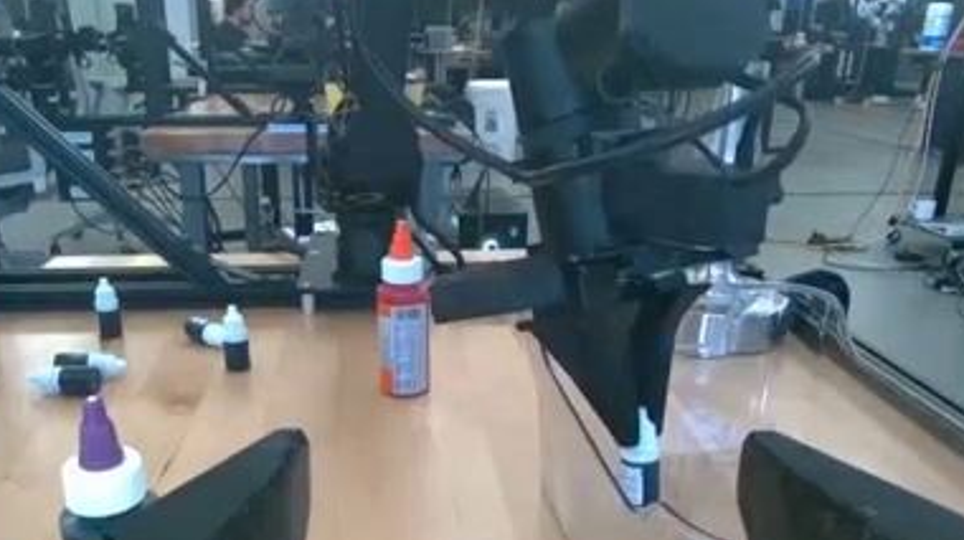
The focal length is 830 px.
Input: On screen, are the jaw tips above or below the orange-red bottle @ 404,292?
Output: below
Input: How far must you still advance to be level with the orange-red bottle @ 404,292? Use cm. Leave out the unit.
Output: 41.9
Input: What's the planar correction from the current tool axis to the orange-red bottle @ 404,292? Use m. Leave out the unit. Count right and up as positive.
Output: [-0.041, -0.102]
